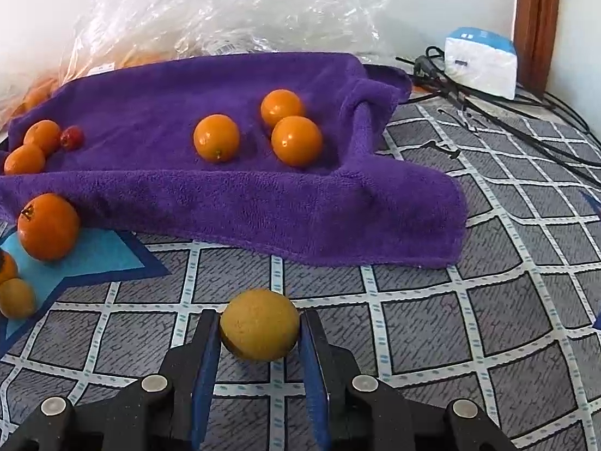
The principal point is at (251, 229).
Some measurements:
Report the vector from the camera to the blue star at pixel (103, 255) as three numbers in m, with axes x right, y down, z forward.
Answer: (-0.090, 0.012, 0.179)
